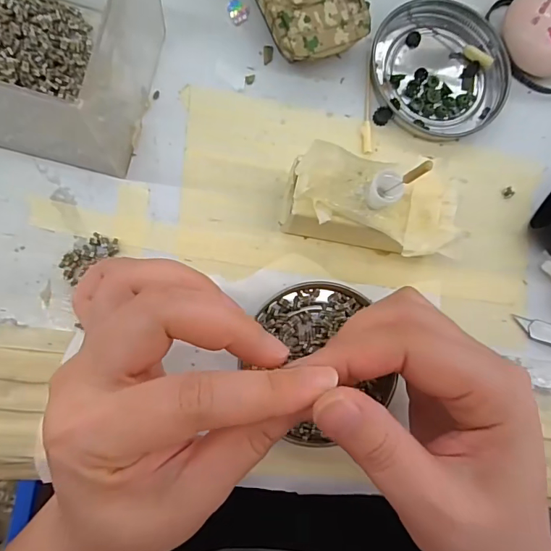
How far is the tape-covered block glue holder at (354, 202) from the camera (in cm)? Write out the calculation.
Edges: (290, 183), (456, 216)
True size ≈ 8.4 cm
Size in the image = √((456 − 290)² + (216 − 183)²) = 169 px
Focal length ≈ 450 px
Depth = focal length × true size ÷ size in the image = 450 × 8.4 ÷ 169 = 22.4 cm
